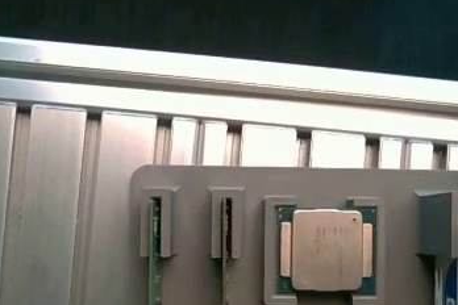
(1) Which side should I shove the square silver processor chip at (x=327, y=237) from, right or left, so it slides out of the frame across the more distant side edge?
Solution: right
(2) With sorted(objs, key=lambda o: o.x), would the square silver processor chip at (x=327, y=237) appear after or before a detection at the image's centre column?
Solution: after
